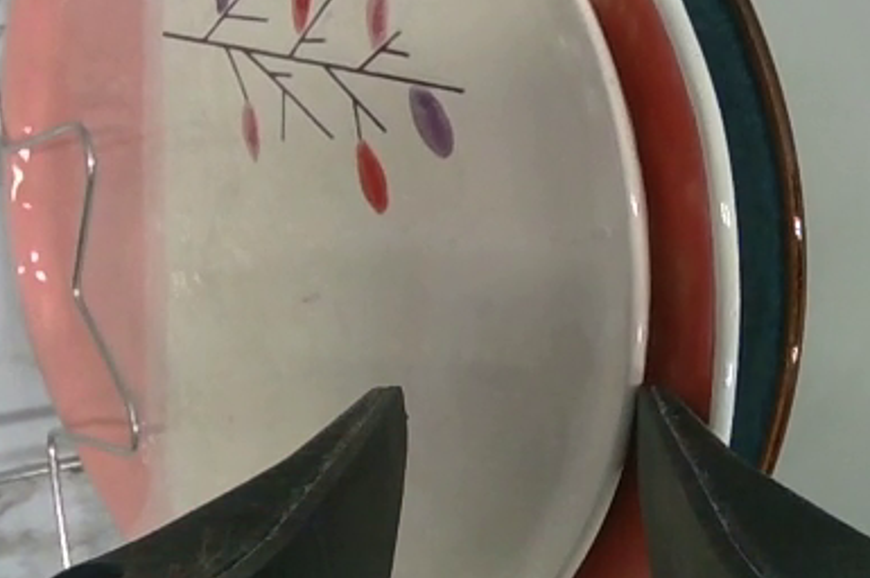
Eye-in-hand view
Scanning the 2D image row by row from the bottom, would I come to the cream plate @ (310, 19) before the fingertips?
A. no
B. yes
A
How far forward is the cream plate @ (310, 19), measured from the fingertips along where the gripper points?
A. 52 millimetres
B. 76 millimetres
B
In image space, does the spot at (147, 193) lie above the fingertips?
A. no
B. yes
B
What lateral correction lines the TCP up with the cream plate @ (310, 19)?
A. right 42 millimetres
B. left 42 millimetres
B
